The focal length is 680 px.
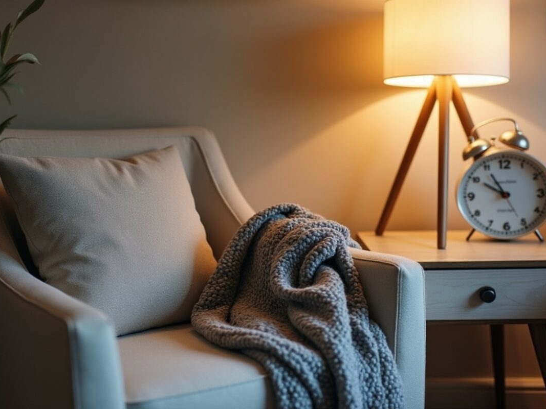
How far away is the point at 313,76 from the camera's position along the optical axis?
2.01m

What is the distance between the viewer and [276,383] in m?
1.17

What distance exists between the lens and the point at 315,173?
2050 mm

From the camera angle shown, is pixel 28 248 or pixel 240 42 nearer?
pixel 28 248

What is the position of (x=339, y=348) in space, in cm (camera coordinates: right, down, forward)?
(12, 25, 120)

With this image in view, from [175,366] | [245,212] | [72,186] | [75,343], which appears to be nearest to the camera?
[75,343]

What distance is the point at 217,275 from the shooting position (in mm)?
1512

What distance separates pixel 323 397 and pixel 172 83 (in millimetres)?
1133

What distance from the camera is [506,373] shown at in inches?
81.7

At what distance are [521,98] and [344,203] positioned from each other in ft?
1.97

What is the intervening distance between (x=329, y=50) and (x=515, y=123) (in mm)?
570

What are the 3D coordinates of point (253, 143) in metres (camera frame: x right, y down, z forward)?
(-0.06, -0.18, 2.03)

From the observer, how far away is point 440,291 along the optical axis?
160 centimetres

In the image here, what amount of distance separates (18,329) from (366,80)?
124 centimetres

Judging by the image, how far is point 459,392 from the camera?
2057mm

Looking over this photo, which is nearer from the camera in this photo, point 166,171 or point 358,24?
point 166,171

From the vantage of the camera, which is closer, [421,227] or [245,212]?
[245,212]

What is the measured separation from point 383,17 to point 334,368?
1.19 m

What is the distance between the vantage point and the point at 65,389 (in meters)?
1.03

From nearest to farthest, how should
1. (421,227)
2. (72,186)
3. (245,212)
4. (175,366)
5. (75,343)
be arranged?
(75,343), (175,366), (72,186), (245,212), (421,227)

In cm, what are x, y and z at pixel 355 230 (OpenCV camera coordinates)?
(25, 8, 207)

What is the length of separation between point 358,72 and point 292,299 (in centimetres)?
92

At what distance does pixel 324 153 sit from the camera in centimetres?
204
